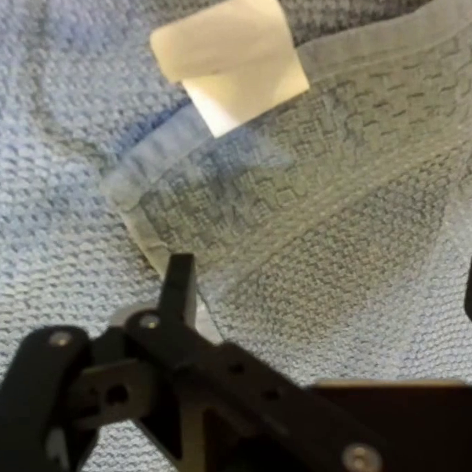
the white tag - width (centimetres) = 3.5
the white tag camera distance (centimetres) = 13.8
